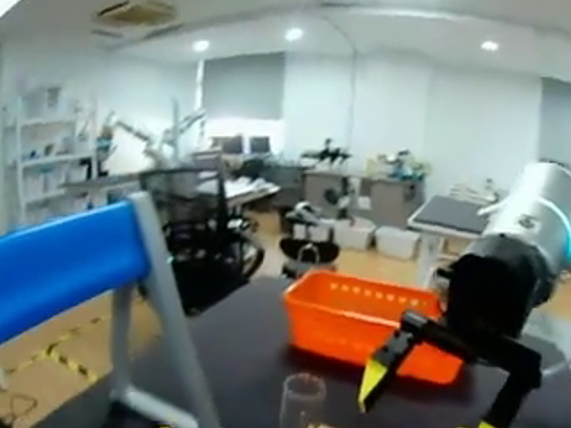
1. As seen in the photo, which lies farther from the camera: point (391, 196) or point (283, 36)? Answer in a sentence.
Point (283, 36) is further.
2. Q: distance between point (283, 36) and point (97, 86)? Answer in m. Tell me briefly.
Straight line: 2.54 m.
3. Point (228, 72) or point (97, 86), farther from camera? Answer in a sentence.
It would be point (228, 72).
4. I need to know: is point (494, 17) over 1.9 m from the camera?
yep
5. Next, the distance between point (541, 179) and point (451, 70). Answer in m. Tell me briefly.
5.03 m or so.
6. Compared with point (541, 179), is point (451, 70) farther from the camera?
yep
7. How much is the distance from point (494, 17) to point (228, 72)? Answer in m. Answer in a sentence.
It's about 4.22 m.
